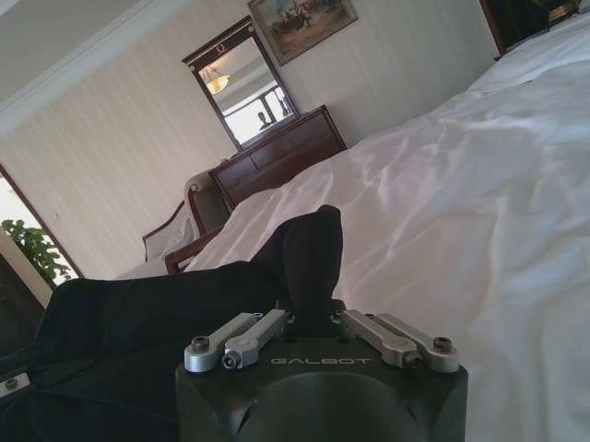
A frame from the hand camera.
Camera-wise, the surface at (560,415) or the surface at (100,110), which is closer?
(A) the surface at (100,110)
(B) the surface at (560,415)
(B)

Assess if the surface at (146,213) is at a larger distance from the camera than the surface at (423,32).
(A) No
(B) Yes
(B)

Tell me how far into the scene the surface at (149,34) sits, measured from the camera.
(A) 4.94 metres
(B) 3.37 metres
(B)

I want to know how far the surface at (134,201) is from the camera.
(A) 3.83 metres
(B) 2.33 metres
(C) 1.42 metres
(A)

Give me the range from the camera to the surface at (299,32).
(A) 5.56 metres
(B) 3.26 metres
(B)

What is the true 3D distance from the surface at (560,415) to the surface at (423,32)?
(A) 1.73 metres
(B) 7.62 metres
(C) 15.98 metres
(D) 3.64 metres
(D)

